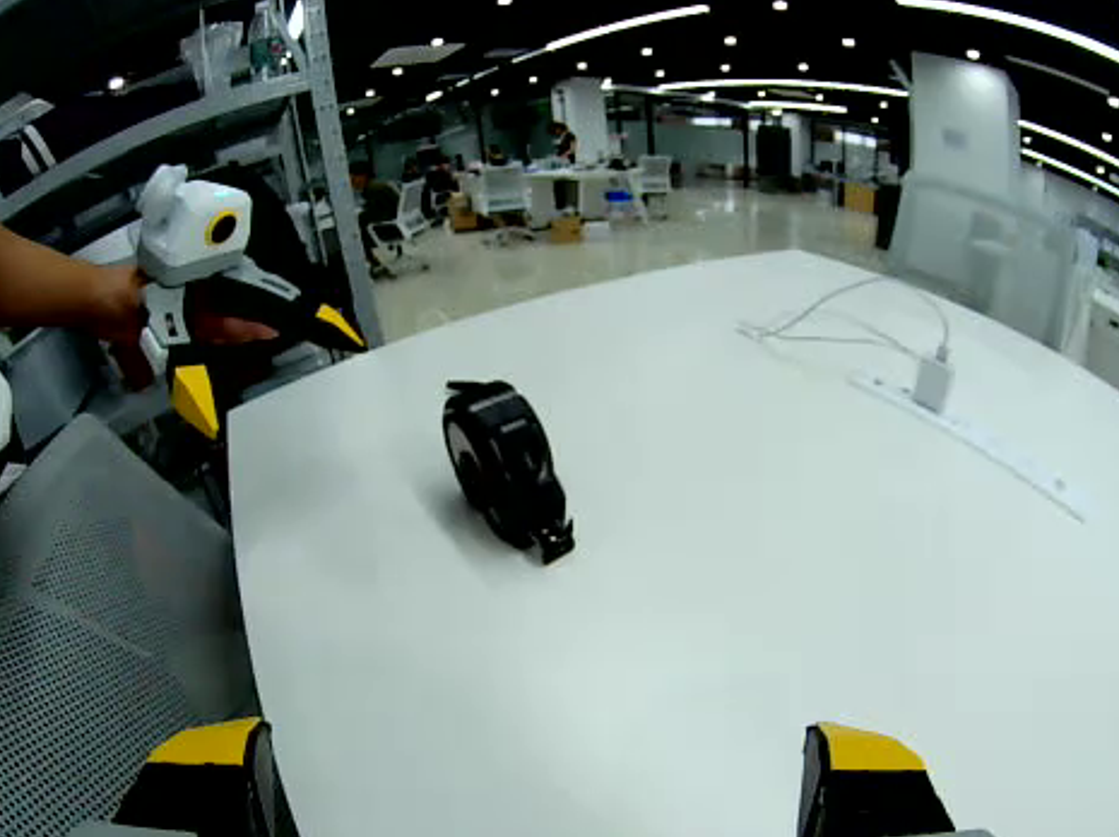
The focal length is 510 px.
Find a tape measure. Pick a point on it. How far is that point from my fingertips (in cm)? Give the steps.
Where the fingertips would meet: at (553, 708), depth: about 12.5 cm
Tape measure: at (496, 443), depth: about 29.1 cm
Forward = object depth - fingertip depth = 29.1 - 12.5 = 16.6 cm
Right of the fingertips: about -2.8 cm
Down from the fingertips: about -8.0 cm
Distance = sqrt(forward^2 + right^2 + down^2) = sqrt(16.6^2 + (-2.8)^2 + (-8.0)^2) = 18.6 cm
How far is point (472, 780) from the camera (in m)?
0.190
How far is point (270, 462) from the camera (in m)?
0.450
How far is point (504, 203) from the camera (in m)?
4.191
